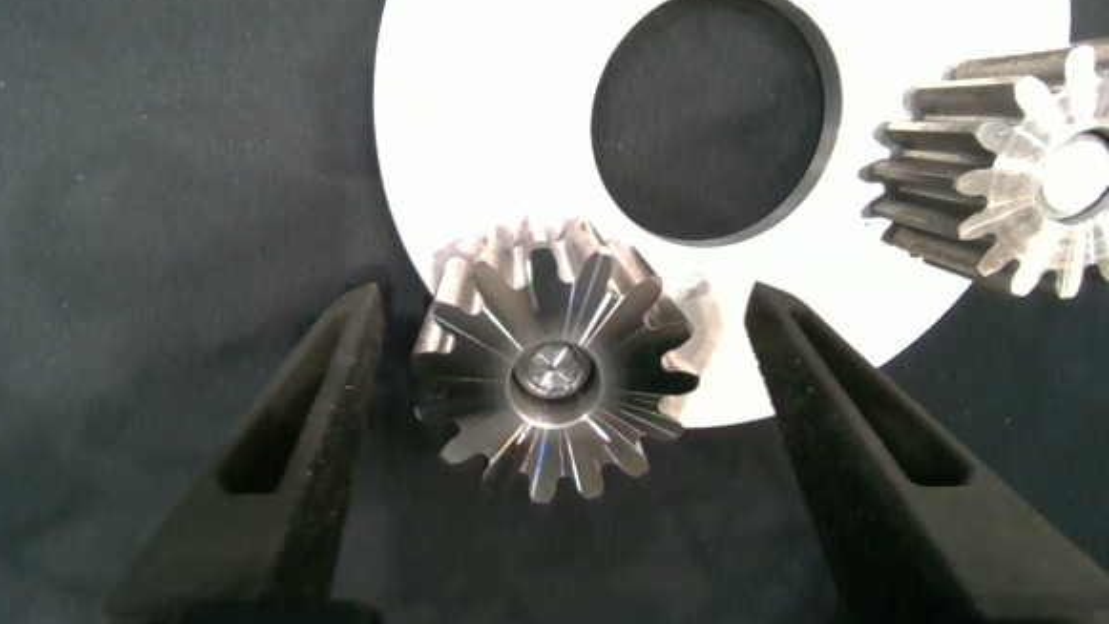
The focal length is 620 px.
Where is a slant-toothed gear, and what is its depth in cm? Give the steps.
Position in the image: (550, 367)
Edges: (428, 316), (661, 396)
Apparent span = √((661 − 428)² + (396 − 316)²) = 246 px
Real span ≈ 4.3 cm
Distance = focal length × real span / apparent span = 620 × 4.3 / 246 = 10.8 cm
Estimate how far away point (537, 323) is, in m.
0.106
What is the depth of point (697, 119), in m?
0.130
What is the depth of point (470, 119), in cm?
12.3
